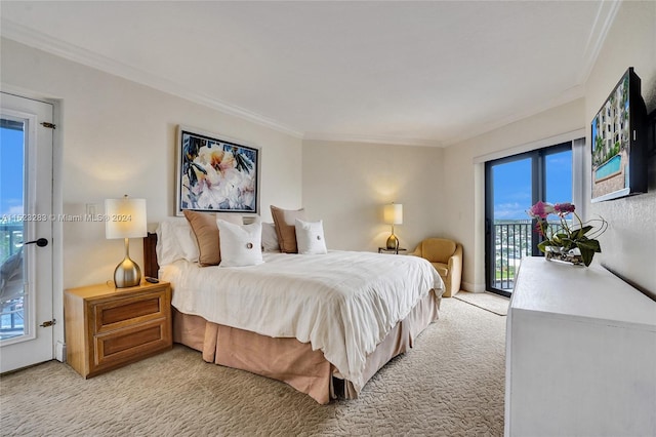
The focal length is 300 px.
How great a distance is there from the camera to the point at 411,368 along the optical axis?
7.48 ft

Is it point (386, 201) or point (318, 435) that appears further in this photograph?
point (386, 201)

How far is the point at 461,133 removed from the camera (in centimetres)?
464

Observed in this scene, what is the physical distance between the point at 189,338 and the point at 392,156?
3.93 meters

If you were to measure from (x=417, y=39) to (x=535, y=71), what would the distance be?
1.31 meters

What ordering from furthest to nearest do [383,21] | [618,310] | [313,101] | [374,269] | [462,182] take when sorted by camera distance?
[462,182]
[313,101]
[374,269]
[383,21]
[618,310]

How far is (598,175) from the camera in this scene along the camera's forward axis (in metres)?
1.90

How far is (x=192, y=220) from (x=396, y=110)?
8.74ft

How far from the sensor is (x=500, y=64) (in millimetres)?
2545

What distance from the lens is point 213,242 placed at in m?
2.65

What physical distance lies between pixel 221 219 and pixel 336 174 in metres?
2.31

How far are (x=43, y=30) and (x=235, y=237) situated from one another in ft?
6.52

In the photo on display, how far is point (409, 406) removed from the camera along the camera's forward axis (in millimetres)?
1822

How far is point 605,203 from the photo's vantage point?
2.04 metres

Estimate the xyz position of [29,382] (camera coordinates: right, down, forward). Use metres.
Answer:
(-2.07, 1.13, 2.06)

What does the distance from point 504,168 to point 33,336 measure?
17.9 ft

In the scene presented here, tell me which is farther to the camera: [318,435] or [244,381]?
[244,381]

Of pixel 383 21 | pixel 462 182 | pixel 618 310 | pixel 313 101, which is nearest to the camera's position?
pixel 618 310

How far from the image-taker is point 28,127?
2.26 metres

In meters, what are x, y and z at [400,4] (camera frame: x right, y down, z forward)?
(0.45, -1.32, 1.83)

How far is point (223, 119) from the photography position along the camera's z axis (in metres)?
3.54

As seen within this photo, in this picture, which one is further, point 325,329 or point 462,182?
point 462,182

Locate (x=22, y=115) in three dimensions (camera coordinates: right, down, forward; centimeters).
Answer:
(-228, -77, 221)
